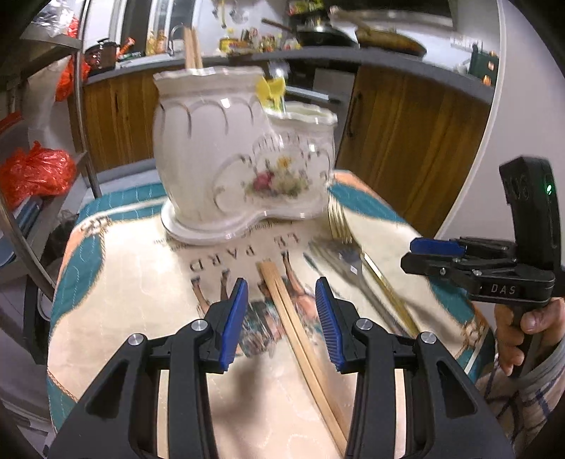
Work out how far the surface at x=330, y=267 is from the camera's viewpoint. 19.7 cm
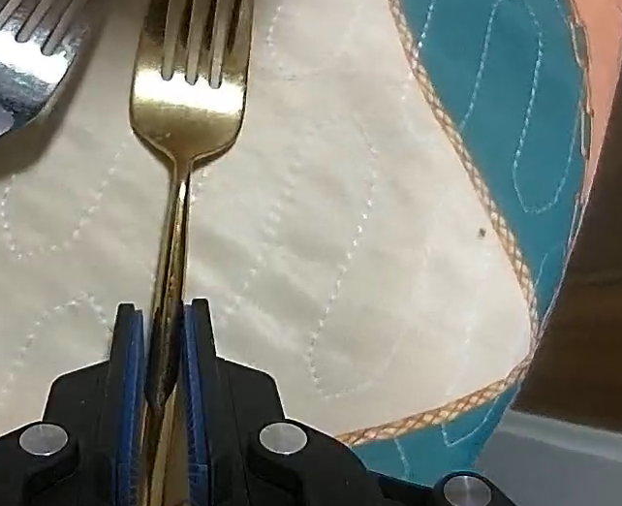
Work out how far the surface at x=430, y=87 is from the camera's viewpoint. 15.2 cm
